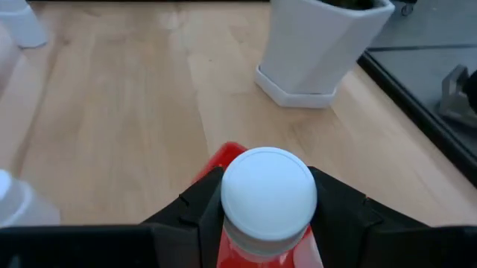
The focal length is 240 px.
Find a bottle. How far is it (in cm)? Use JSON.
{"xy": [267, 187], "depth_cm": 8.3}
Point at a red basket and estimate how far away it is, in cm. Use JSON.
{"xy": [231, 150], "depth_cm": 21.4}
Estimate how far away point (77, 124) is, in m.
0.282
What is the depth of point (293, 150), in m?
0.293
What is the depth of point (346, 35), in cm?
24.2
